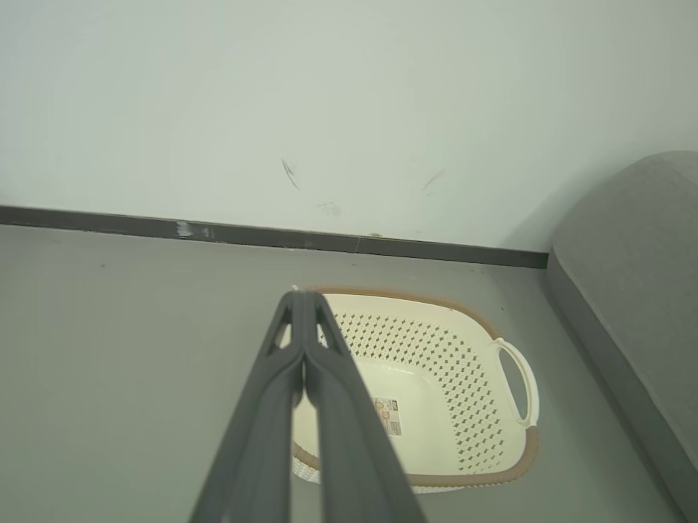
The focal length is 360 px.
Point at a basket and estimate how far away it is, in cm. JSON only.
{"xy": [426, 348], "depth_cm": 55.1}
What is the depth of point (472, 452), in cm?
45.8
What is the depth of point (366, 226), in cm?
73.8
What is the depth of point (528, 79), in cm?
52.8
